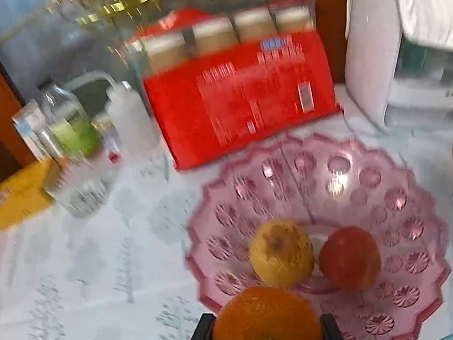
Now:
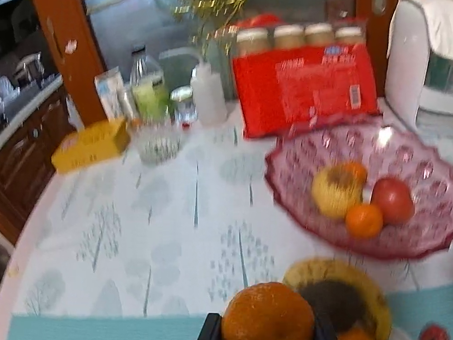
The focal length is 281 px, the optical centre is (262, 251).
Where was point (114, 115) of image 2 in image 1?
[41, 155]
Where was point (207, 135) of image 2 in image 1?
[136, 169]
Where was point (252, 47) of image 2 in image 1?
[165, 61]
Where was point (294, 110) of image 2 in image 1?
[228, 130]
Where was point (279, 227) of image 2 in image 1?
hidden
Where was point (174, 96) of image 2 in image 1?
[96, 126]
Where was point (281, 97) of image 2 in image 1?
[209, 118]
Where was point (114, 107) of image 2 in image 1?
[39, 146]
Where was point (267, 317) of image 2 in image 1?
moved
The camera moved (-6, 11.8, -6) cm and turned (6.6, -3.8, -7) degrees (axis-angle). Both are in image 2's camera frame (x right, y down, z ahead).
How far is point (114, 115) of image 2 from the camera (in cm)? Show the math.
Same point in image 1: (41, 155)
Lens distortion: too large to triangulate
Depth by eye: about 54.8 cm
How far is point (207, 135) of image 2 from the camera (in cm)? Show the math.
Same point in image 1: (136, 169)
Lens distortion: too large to triangulate
Depth by eye: about 51.9 cm
